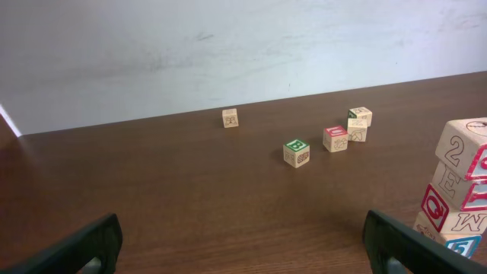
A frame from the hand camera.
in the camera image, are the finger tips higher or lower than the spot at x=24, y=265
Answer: The finger tips are higher in the camera image.
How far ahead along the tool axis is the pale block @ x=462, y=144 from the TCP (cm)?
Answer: Still 7.3 centimetres.
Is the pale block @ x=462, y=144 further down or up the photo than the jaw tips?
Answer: The pale block @ x=462, y=144 is further up in the photo.
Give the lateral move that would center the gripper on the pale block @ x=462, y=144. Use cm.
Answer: Looks like 14.6 centimetres to the right.
